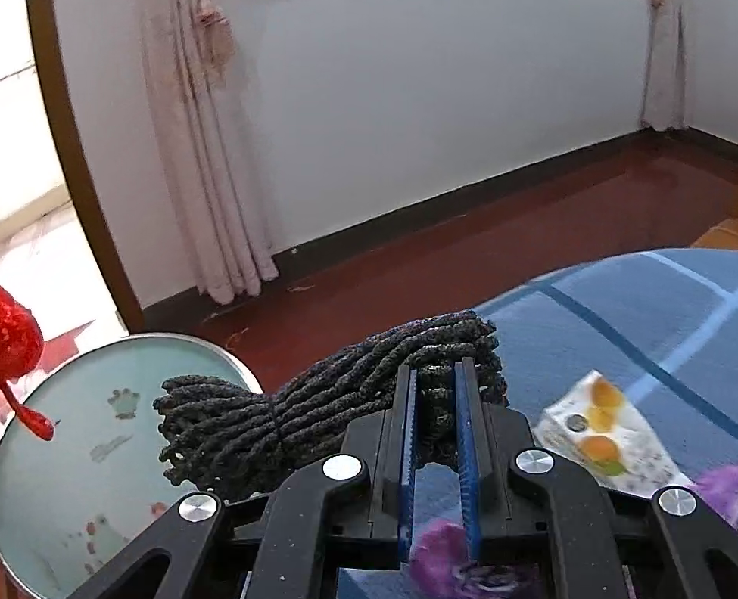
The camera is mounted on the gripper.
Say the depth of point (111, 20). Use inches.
roughly 31.4in

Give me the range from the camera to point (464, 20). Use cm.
roughly 127.2cm

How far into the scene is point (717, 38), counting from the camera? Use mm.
roughly 1542mm

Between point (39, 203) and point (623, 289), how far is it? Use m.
roughly 3.068m

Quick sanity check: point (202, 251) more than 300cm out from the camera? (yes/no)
no

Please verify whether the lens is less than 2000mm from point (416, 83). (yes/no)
yes

